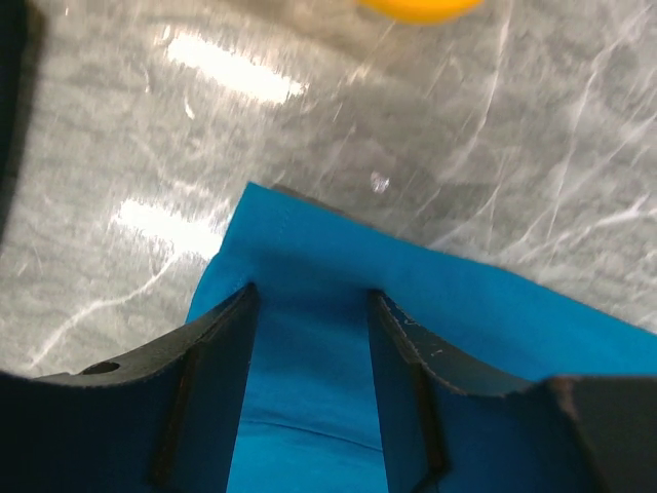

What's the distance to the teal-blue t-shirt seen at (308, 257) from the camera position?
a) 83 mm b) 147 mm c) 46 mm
b
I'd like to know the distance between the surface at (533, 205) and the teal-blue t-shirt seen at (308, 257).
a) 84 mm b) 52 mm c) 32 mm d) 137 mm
a
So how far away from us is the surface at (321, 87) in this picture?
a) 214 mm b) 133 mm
b
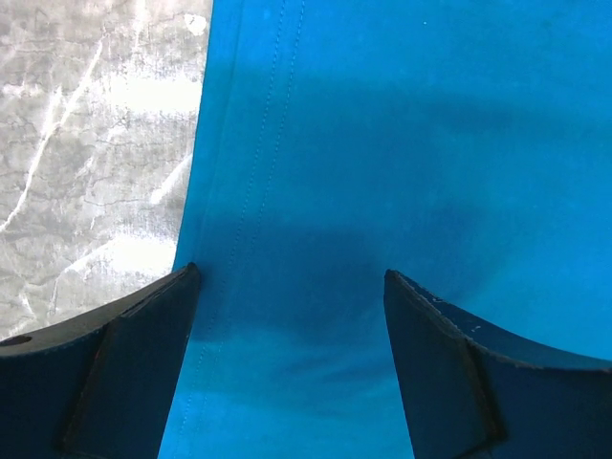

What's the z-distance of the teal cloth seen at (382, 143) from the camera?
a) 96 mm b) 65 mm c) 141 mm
c
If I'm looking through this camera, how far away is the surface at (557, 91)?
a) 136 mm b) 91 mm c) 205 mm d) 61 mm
a
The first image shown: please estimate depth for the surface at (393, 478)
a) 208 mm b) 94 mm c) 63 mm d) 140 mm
b
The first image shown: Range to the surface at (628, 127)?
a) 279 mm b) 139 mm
b
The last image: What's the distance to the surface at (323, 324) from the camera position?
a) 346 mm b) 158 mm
b
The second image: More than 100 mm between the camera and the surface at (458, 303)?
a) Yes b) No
a
